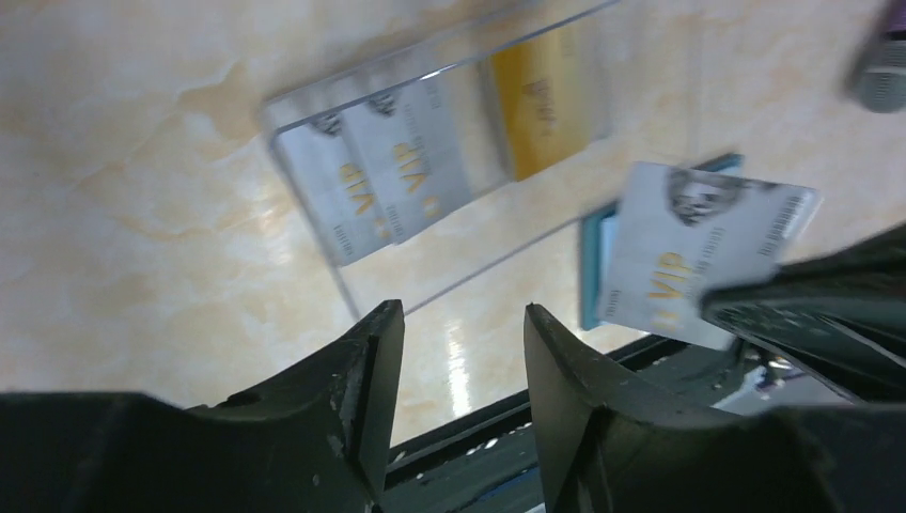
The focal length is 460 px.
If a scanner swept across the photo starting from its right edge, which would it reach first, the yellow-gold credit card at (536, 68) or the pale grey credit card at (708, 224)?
the pale grey credit card
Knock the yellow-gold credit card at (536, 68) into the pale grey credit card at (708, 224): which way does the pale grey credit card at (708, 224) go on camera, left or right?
right
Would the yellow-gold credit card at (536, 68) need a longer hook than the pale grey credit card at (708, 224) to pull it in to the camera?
yes
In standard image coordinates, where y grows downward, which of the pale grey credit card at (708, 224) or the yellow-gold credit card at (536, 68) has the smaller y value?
the yellow-gold credit card
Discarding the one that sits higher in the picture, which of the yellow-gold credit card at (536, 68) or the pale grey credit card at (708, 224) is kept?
the pale grey credit card
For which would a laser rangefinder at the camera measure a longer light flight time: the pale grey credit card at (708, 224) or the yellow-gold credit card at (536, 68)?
the yellow-gold credit card
